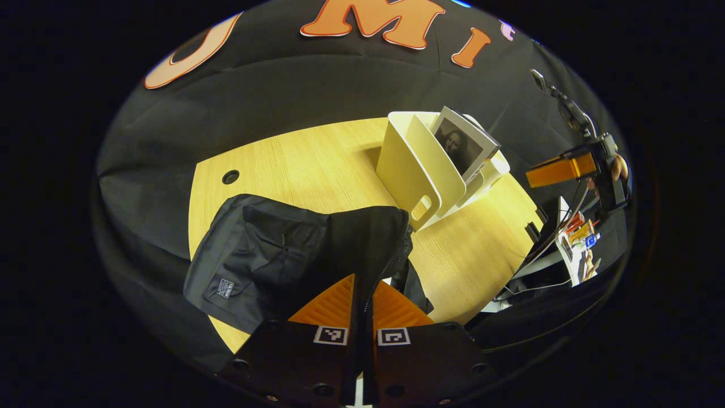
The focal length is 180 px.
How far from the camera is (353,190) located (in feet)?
1.528

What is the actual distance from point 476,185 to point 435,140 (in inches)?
7.34

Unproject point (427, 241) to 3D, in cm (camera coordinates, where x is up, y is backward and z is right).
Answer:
(-9.3, -41.5, 16.3)

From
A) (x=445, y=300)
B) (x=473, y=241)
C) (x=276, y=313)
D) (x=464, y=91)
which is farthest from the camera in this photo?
(x=464, y=91)

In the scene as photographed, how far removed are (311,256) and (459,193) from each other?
0.342m

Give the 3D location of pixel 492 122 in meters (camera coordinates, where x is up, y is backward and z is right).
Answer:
(0.670, -0.873, 0.908)

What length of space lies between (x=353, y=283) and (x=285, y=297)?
0.240 m

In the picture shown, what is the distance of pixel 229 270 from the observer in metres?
0.285

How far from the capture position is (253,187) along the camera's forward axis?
0.439 m

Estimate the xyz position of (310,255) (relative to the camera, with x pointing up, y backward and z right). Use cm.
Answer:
(-10.3, -32.2, -9.7)

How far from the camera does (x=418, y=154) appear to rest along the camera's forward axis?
0.421 m

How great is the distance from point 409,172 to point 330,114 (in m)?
0.399

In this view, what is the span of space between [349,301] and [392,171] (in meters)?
0.368

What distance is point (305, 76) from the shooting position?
34.9 cm

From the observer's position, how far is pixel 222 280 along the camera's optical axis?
0.267 m

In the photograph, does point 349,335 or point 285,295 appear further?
point 285,295

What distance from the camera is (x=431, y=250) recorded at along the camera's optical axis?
0.402m

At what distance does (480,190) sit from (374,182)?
31.9 cm

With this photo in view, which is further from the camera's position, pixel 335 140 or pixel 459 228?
pixel 335 140

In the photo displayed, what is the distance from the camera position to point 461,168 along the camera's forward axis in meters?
0.389

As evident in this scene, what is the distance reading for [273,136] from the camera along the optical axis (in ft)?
1.765

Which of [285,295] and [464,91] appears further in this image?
[464,91]

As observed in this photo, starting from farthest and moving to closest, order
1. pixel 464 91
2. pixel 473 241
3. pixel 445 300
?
pixel 464 91 → pixel 473 241 → pixel 445 300
